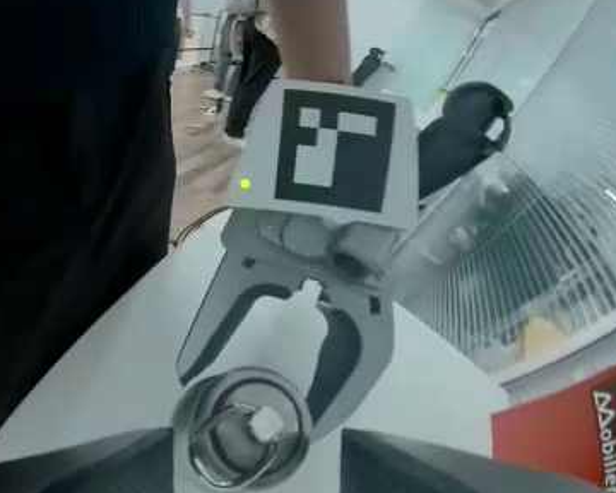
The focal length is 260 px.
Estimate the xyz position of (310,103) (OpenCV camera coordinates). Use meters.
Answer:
(0.003, -0.064, 0.114)

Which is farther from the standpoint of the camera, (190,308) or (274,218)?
(190,308)

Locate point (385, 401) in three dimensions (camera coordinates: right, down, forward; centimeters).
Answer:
(10.0, 17.8, 27.3)

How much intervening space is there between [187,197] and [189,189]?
0.091 m

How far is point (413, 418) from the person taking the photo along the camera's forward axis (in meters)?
0.272

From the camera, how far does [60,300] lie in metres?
0.150

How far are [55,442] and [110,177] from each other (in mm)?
226

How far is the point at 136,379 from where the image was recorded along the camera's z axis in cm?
17.4

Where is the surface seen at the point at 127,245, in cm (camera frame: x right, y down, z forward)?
(-17.5, -0.8, 21.8)

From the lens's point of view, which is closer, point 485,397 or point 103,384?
point 103,384

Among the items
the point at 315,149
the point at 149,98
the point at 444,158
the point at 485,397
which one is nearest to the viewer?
the point at 315,149

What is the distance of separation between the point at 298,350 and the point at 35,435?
0.271 meters

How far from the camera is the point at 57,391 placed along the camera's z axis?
0.132 m

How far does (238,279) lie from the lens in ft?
0.471

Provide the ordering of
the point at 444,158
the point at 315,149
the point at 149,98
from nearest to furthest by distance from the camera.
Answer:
1. the point at 315,149
2. the point at 149,98
3. the point at 444,158

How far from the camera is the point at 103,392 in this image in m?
0.152

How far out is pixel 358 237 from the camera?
121mm

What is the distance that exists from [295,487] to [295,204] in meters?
0.234

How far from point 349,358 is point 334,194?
3.87 inches

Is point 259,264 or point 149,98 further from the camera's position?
point 149,98

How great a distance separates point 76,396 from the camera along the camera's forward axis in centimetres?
13.8

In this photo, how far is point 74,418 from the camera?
0.126 m

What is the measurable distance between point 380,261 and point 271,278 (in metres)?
0.060
